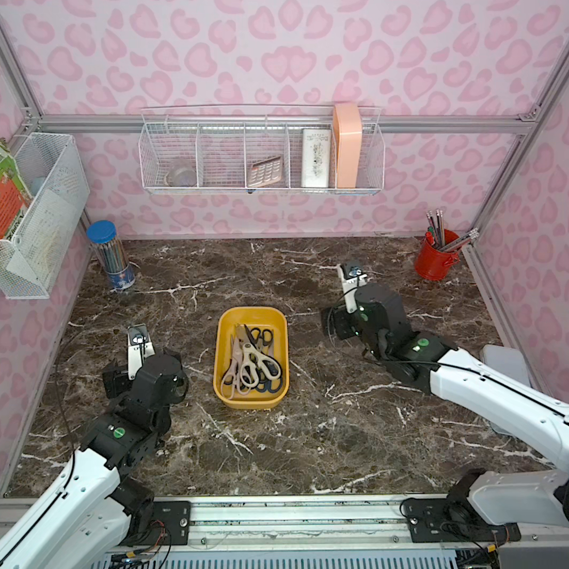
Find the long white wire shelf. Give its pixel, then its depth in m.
(219, 150), 1.021 m
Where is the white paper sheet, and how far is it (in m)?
(40, 247), 0.839 m
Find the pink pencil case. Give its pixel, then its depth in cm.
(348, 116), 83.6 cm
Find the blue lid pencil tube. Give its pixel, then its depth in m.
(121, 274), 1.081 m
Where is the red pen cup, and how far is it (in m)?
(437, 262), 1.085 m
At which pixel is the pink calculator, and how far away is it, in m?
(265, 172), 0.960 m
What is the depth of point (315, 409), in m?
0.89
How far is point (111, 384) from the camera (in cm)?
71.3
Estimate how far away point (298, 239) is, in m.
1.23
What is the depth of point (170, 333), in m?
1.02
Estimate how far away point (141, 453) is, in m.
0.57
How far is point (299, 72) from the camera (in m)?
0.90
